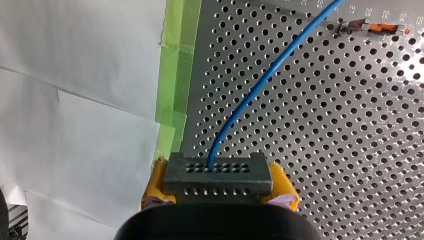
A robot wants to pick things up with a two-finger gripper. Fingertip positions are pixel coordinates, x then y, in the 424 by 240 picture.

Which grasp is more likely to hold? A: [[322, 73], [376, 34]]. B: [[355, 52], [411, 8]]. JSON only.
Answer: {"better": "B", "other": "finger_hits_object"}

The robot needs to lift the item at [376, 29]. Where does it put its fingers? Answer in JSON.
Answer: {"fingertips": [[374, 47], [383, 11]]}

